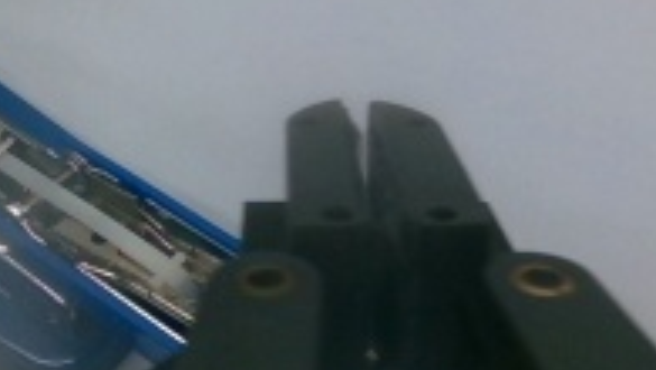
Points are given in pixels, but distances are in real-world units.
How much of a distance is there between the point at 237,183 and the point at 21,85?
0.071m

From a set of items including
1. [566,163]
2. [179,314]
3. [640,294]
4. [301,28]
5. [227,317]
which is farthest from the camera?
[301,28]

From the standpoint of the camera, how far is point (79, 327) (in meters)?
0.146

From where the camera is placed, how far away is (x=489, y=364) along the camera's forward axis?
74mm

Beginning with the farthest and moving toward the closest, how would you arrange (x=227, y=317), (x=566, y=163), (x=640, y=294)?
(x=566, y=163) → (x=640, y=294) → (x=227, y=317)

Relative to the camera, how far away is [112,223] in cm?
14.2

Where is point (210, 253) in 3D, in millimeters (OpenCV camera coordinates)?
(-22, 13, 139)

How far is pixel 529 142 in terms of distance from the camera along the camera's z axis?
0.216 metres

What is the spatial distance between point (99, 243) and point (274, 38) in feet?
0.370

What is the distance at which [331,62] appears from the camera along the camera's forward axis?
0.228 m

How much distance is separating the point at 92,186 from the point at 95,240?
1.3cm

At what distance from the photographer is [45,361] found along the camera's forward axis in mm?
143

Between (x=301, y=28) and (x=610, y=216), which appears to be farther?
(x=301, y=28)

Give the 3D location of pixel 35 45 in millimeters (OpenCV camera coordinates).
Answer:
(-89, -43, 216)

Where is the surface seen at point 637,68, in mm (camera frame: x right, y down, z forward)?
(102, -39, 245)

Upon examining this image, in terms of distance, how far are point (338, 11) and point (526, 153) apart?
79 millimetres

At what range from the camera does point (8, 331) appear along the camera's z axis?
0.476 feet

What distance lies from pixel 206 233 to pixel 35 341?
0.040 metres

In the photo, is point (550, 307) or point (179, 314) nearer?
point (550, 307)

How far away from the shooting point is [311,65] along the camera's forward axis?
22.6 centimetres

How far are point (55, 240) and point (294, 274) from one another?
0.279 feet

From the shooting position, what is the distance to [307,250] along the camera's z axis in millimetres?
81

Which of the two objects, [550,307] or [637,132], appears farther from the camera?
[637,132]
